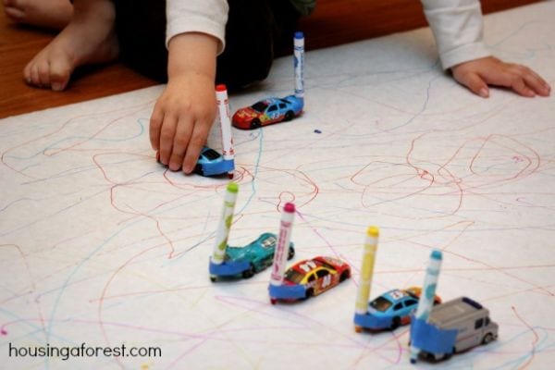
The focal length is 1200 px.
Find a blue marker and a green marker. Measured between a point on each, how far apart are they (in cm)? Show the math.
Blue marker: at (427, 294), depth ≈ 99.6 cm
Green marker: at (225, 224), depth ≈ 108.7 cm
Gap in the image plane ≈ 18.0 cm
Depth gap = 108.7 - 99.6 = 9.1 cm
Straight-line distance = √(gap in the image plane² + depth gap²) = √(18.0² + 9.1²) = 20.2 cm
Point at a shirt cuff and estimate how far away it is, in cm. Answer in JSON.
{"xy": [196, 28], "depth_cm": 139.6}
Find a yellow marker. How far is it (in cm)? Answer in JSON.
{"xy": [366, 270], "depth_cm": 101.8}
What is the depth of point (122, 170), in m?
1.365
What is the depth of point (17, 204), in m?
1.292
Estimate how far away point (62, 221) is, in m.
1.257
